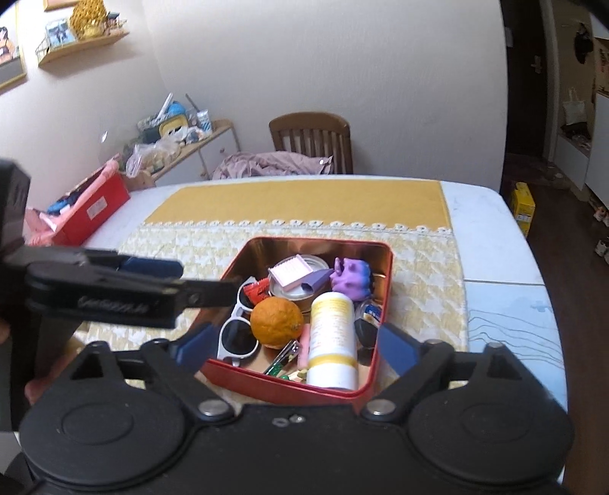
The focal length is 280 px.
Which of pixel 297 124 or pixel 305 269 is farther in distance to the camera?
pixel 297 124

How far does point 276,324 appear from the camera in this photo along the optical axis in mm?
268

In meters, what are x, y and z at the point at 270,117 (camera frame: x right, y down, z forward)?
(-0.134, -0.677, 1.219)

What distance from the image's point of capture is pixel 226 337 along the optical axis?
0.29 metres

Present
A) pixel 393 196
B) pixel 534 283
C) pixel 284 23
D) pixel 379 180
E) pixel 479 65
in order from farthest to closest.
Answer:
pixel 284 23 → pixel 479 65 → pixel 379 180 → pixel 393 196 → pixel 534 283

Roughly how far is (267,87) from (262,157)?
349 millimetres

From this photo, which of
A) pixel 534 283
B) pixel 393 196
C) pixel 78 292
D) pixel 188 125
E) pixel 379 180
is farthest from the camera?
pixel 188 125

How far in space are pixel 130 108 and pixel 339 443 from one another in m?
1.43

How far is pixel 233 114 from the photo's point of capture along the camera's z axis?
1.25 metres

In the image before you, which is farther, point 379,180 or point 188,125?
point 188,125

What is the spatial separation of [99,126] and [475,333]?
1329mm

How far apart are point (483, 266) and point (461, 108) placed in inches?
38.12

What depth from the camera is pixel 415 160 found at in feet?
3.77

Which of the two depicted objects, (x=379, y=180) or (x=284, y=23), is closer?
(x=379, y=180)

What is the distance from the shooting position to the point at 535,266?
0.31 metres

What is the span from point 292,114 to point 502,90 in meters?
0.94

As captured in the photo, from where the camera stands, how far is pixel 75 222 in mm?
652

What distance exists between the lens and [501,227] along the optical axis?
0.38 meters

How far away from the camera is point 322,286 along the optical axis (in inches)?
12.53

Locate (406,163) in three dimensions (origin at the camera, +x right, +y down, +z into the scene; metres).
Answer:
(0.493, -0.440, 1.176)

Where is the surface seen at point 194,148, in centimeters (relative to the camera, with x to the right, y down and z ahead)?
(-42.8, -46.0, 105.5)

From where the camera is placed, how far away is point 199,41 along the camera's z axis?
1.01 meters

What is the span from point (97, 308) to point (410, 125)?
125.7cm
